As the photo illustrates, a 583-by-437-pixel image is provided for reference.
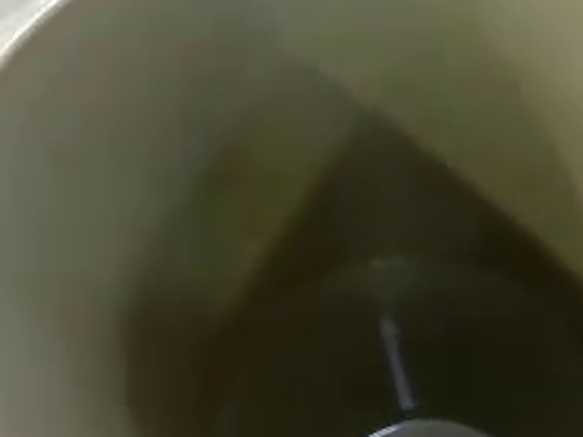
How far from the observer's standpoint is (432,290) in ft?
0.525

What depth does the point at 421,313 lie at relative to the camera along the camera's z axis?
163 millimetres

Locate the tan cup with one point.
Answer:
(379, 244)

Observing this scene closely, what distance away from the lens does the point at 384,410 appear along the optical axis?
0.176m

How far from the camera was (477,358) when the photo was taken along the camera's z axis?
16.4 centimetres

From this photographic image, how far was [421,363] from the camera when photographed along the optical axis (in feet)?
0.555

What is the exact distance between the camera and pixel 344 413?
0.565 feet
